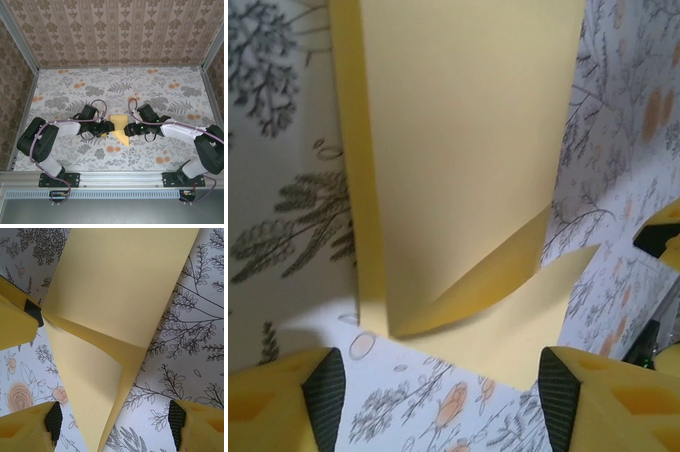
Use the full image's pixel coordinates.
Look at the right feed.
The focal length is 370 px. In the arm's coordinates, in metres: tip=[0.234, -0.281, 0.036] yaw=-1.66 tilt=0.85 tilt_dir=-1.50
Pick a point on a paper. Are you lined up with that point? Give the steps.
Paper: at (460, 142)
Spot straight below the gripper: (391, 334)
Error right in the image: about 0.027 m
Error up in the image: about 0.052 m
Image right, in the arm's axes = (cos(yaw), sin(yaw)) = (cos(-1.66), sin(-1.66)) = (-0.089, -0.996)
Image up, in the arm's axes = (-sin(yaw), cos(yaw)) = (0.996, -0.089)
Move = error right * image right + error up * image up = 0.027 * (-0.089, -0.996) + 0.052 * (0.996, -0.089) = (0.049, -0.032) m
Target = tip + move = (0.234, -0.281) + (0.049, -0.032) = (0.283, -0.313) m
Length of the move = sqrt(0.049^2 + (-0.032)^2) = 0.059 m
Lined up (within 0.02 m)? 0.059 >= 0.02, so no
